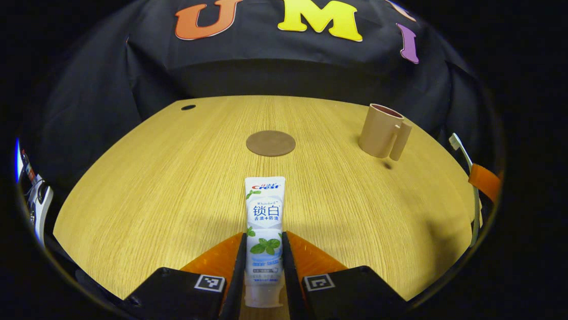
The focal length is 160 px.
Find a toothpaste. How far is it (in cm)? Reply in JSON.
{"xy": [264, 227], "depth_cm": 12.9}
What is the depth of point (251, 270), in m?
0.10
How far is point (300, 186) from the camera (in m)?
0.22
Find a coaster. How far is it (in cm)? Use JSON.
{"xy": [270, 143], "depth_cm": 30.4}
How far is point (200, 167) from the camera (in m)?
0.24
